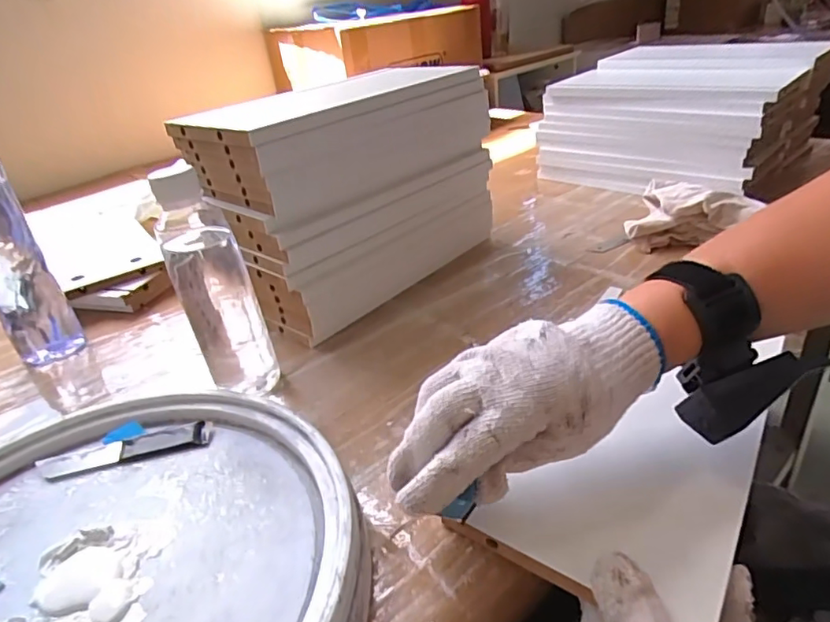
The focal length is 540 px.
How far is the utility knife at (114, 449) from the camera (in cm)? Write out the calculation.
Edges: (38, 471), (212, 428)
Actual size across the view ≈ 12.4 cm
Apparent size = √((212 − 38)² + (471 − 428)²) = 179 px
Distance from the camera = focal length × actual size ÷ apparent size = 540 × 12.4 ÷ 179 = 37.4 cm
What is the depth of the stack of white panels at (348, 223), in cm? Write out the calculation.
Edges: (173, 144), (480, 71)
Actual size across the view ≈ 34.2 cm
Apparent size = √((480 − 173)² + (144 − 71)²) = 316 px
Distance from the camera = focal length × actual size ÷ apparent size = 540 × 34.2 ÷ 316 = 58.4 cm
